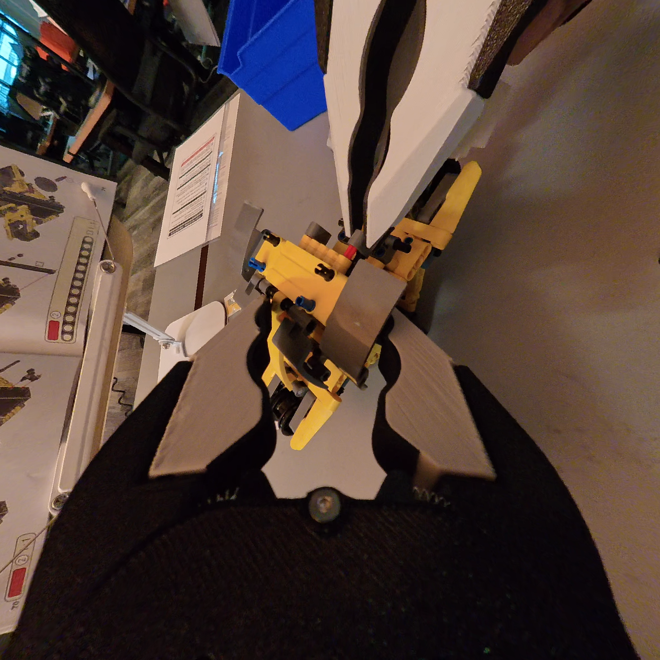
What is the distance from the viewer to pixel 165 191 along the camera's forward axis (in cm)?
260.7

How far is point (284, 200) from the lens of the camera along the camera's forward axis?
35.4 centimetres

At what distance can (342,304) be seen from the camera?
108mm

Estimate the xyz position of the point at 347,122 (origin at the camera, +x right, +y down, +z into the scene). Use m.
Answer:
(0.007, -0.083, 0.111)

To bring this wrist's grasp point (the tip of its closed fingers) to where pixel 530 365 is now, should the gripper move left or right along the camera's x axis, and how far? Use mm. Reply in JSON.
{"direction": "right", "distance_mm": 127}

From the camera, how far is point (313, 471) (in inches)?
9.80

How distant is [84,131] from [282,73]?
2157 millimetres

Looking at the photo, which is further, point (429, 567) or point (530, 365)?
point (530, 365)

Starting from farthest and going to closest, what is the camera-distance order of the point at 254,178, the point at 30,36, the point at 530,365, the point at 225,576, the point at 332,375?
the point at 30,36, the point at 254,178, the point at 530,365, the point at 332,375, the point at 225,576

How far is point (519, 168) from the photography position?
0.202 m

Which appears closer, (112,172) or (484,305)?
(484,305)

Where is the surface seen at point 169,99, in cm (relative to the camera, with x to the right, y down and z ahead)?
(-93.9, -135.2, 162.5)

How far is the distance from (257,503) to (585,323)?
20.2 centimetres

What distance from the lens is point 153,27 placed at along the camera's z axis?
71.96 inches

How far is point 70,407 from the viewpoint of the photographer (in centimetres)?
22.2

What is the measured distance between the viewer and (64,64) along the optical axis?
1.512 metres

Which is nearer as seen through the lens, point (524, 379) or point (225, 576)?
point (225, 576)

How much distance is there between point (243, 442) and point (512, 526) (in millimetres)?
58

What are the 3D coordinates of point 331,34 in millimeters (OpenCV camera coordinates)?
(0, -111, 104)

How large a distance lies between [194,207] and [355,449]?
49.7cm

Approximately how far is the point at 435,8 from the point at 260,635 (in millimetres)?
147

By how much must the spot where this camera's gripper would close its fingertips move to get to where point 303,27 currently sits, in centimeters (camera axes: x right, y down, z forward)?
(-2.5, -26.3, 10.2)

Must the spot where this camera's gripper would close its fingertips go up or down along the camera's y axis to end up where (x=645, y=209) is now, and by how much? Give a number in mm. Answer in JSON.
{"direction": "up", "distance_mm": 55}

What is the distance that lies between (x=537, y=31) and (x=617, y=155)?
0.128m

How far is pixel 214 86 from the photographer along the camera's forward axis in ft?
7.921

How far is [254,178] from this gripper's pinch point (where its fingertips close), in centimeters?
34.4

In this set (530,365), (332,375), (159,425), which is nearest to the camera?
(159,425)
